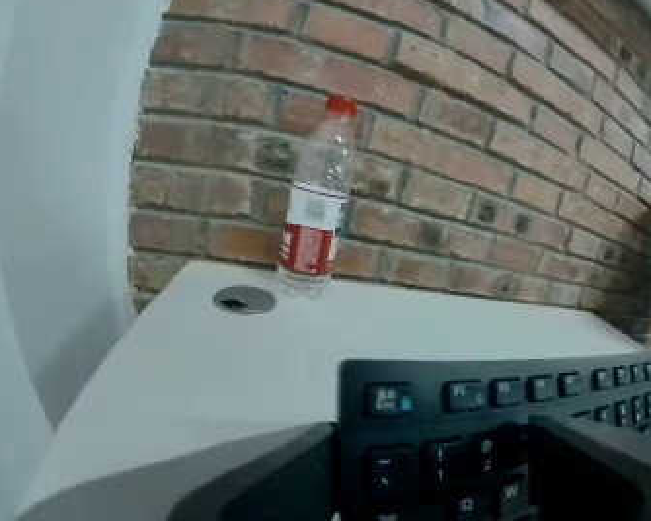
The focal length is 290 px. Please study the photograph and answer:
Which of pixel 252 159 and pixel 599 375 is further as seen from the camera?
pixel 252 159

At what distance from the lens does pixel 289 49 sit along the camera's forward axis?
338 mm

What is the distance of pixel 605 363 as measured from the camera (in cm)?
8.8

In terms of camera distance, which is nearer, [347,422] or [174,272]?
[347,422]

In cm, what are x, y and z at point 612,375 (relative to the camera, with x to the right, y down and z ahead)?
(12.7, 5.4, 8.6)

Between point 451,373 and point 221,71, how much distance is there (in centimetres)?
40.7

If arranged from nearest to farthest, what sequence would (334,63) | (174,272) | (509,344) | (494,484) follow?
(494,484)
(509,344)
(334,63)
(174,272)

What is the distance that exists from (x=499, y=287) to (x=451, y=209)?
18.1 cm

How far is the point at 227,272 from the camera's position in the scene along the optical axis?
39.1 centimetres

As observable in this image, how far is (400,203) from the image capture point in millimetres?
403

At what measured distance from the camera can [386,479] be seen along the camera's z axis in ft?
0.287

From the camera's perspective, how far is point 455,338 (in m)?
0.315

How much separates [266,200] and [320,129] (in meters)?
0.126

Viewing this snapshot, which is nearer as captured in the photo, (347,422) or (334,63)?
(347,422)

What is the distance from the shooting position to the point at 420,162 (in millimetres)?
386

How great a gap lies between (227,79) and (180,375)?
32.6 centimetres

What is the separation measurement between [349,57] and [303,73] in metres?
0.061

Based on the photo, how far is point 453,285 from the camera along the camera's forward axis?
44.8 centimetres

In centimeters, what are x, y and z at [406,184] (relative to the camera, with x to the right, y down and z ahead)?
(10.7, -10.7, 39.5)

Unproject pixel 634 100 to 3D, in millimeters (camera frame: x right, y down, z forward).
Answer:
(583, -355, 344)

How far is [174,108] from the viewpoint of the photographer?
353 mm

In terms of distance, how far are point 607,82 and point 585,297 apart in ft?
1.520

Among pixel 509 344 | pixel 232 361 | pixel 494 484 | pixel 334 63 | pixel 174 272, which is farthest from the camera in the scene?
pixel 174 272
